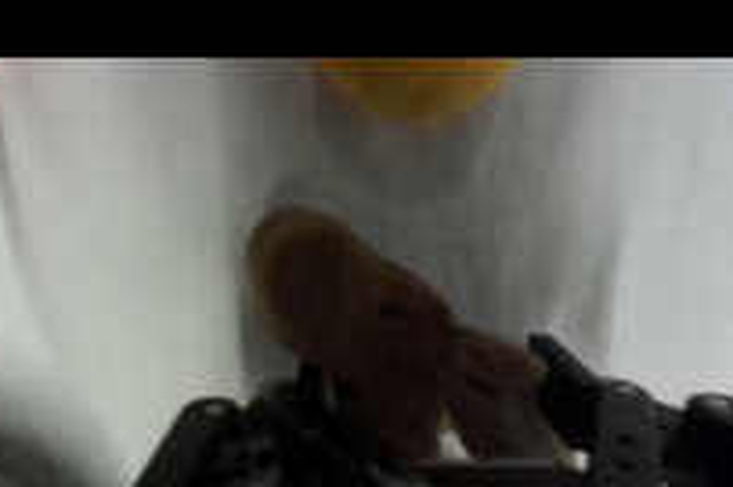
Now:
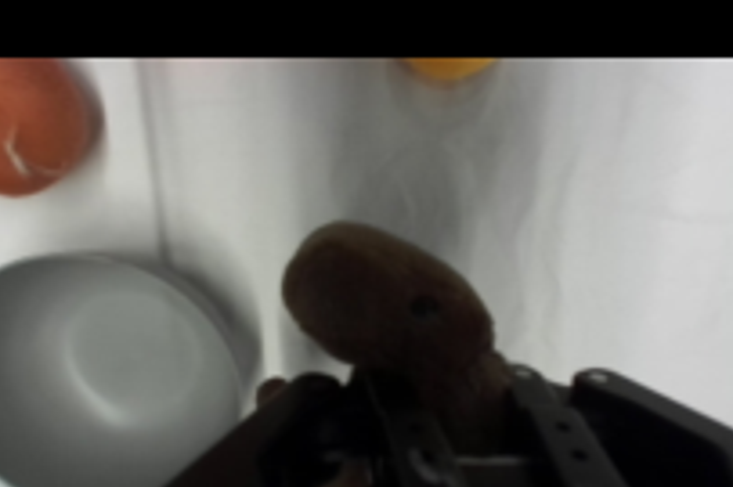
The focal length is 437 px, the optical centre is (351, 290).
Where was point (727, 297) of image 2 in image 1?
out of view
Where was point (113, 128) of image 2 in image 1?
out of view
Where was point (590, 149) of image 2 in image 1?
[649, 226]
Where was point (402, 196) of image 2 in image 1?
hidden
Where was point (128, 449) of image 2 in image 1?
out of view
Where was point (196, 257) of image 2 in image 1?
[7, 419]
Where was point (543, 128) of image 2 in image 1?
[574, 194]
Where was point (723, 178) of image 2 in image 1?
out of view
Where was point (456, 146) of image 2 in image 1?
[434, 226]
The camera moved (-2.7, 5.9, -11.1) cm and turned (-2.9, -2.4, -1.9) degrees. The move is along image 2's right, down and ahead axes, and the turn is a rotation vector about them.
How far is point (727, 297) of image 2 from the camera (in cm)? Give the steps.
Match in image 1: out of view, so can't triangulate
Depth ≈ 30.4 cm
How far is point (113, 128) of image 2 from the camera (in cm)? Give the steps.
Match in image 1: out of view, so can't triangulate
Depth ≈ 26.6 cm
